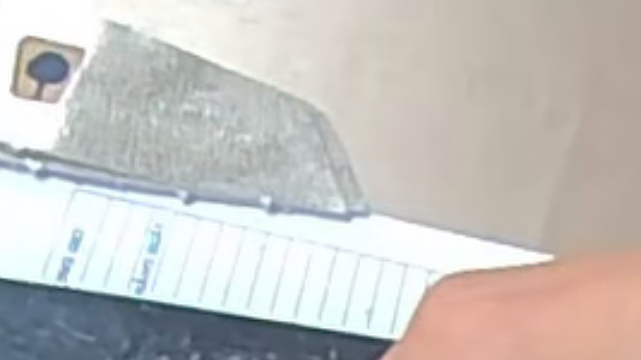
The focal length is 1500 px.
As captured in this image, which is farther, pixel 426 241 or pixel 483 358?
pixel 426 241

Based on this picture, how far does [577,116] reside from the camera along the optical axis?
42.2 centimetres

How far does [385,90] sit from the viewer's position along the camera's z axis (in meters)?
0.420

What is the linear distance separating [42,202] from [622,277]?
167 millimetres

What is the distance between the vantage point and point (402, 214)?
0.395m

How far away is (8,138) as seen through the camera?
0.388m

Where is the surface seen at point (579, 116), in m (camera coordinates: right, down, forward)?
(0.070, -0.017, 0.422)

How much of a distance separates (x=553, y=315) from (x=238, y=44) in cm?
17.5

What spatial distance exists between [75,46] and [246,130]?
54 millimetres

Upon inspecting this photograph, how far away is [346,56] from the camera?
16.67 inches

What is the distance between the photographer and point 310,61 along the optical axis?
0.419 m

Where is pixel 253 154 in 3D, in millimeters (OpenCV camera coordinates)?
(-18, -7, 394)

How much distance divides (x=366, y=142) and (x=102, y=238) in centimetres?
7.6

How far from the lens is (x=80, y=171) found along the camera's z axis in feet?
1.269

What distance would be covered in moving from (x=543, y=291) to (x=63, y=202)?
15.4cm

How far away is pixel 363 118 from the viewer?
413 millimetres

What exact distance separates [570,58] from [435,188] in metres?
0.060

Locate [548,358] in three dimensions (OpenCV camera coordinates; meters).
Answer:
(0.039, 0.031, 0.264)

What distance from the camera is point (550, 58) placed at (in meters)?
0.432
